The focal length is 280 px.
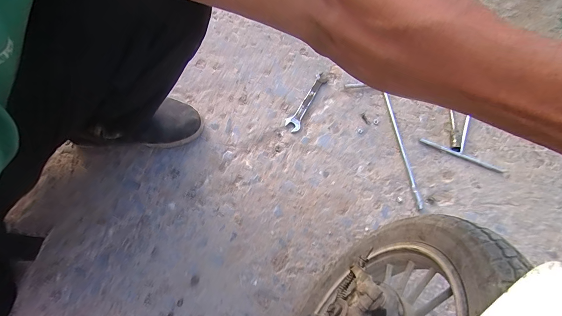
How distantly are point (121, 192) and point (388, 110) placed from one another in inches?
22.97

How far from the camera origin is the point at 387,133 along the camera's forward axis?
2.018 ft

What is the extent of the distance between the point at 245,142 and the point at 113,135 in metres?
0.24

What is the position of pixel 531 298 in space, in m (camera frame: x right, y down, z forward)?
(0.178, 0.100, 0.201)

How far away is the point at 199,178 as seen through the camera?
1.884 ft

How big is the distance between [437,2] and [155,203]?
541mm

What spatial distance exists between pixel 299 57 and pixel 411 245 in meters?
0.47

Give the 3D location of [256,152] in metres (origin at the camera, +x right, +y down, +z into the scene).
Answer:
(-0.051, -0.012, 0.597)

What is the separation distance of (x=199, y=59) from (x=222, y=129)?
0.18 m

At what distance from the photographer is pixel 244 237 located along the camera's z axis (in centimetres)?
54.6

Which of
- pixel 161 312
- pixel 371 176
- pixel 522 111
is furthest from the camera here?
pixel 371 176

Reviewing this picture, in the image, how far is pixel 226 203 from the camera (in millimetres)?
561

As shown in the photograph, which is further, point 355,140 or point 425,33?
point 355,140

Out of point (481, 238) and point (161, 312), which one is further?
point (161, 312)

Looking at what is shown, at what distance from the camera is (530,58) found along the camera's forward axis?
0.18m

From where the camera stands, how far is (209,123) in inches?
23.92

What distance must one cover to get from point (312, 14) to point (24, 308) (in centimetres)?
65.1

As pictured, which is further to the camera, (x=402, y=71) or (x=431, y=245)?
(x=431, y=245)

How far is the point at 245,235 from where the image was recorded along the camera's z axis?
54.7 centimetres

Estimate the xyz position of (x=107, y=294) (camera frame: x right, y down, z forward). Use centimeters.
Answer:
(-30.8, 24.2, 50.1)

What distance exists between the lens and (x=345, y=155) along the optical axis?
0.60 m

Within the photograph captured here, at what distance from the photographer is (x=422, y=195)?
0.58 meters

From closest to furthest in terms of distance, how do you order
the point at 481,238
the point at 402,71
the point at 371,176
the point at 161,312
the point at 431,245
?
the point at 402,71 → the point at 481,238 → the point at 431,245 → the point at 161,312 → the point at 371,176
